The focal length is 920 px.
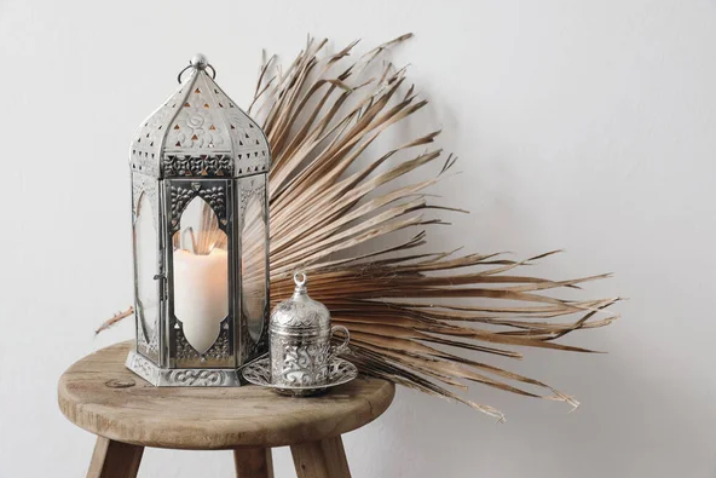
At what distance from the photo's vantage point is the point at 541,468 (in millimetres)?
1422

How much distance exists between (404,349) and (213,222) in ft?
0.96

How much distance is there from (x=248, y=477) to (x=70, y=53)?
2.32ft

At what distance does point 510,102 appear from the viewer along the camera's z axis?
1.34 metres

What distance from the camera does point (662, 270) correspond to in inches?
53.0

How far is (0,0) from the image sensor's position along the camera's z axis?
1.44m

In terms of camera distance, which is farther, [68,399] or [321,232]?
[321,232]

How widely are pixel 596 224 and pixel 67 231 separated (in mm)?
832

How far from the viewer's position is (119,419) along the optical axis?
3.33 feet

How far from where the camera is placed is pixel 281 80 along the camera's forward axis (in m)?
1.38

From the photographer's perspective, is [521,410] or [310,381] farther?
[521,410]

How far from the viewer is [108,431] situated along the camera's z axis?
1.02 m

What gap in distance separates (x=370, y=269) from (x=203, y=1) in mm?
490

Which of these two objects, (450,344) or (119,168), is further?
(119,168)

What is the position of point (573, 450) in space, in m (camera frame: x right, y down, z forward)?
(0.33, 0.33, 1.41)

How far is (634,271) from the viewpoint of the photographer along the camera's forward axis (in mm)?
1351

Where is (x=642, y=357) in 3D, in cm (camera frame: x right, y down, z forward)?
(43, 18, 137)

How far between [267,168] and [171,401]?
308 mm

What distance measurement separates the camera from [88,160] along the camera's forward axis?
146 centimetres

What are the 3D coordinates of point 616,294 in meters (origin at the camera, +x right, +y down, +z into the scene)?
(0.38, 0.08, 1.36)

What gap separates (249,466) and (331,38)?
0.64m
